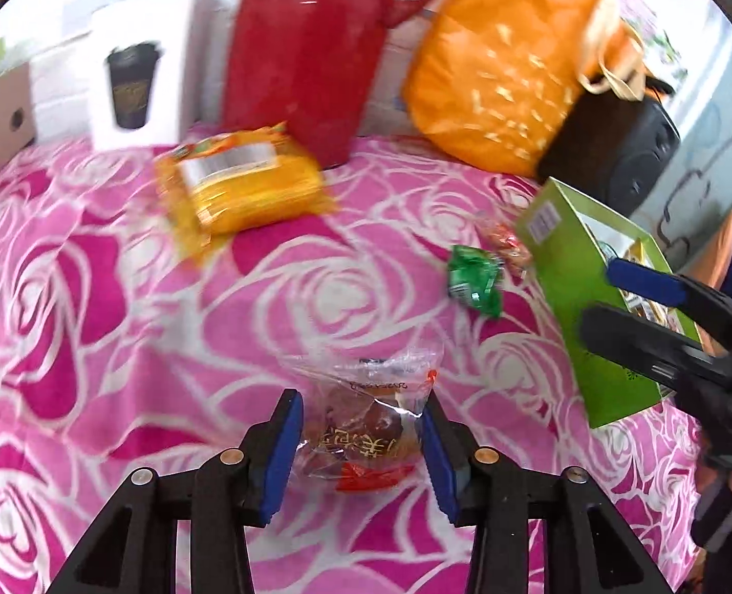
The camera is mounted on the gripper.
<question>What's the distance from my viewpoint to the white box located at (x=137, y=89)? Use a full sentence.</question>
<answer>The white box located at (x=137, y=89) appears at a camera distance of 0.169 m.</answer>
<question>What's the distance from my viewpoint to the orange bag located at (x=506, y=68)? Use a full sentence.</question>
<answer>The orange bag located at (x=506, y=68) appears at a camera distance of 0.229 m.</answer>
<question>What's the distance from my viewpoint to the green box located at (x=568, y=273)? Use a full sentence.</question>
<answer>The green box located at (x=568, y=273) appears at a camera distance of 0.224 m.</answer>
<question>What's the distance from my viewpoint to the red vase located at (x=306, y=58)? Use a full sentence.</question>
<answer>The red vase located at (x=306, y=58) appears at a camera distance of 0.182 m.</answer>
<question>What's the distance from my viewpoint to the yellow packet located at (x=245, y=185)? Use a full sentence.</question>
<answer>The yellow packet located at (x=245, y=185) appears at a camera distance of 0.144 m.</answer>
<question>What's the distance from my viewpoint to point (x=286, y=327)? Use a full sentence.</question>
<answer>Point (x=286, y=327) appears at a camera distance of 0.151 m.</answer>
